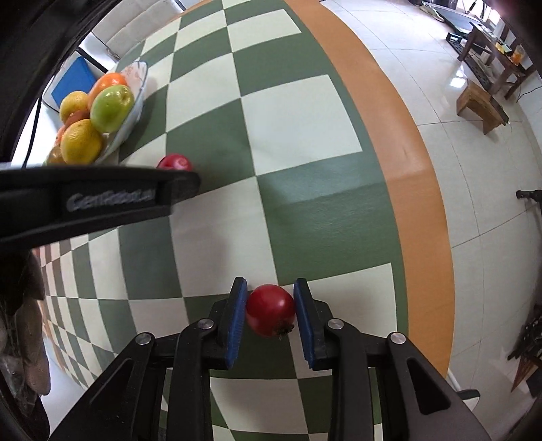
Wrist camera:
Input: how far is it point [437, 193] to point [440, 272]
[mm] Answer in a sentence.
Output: Measured point to point, point [437, 193] and point [440, 272] are 54 millimetres apart.
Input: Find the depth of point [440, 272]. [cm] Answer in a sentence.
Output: Looking through the camera, point [440, 272] is about 10.4 centimetres away.
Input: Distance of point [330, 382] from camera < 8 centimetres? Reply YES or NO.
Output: NO.
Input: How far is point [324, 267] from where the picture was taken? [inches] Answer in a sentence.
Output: From the lens, point [324, 267] is about 5.0 inches away.
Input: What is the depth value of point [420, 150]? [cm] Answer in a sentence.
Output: In camera coordinates, point [420, 150] has a depth of 11.0 centimetres.
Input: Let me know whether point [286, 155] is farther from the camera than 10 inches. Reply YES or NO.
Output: NO.
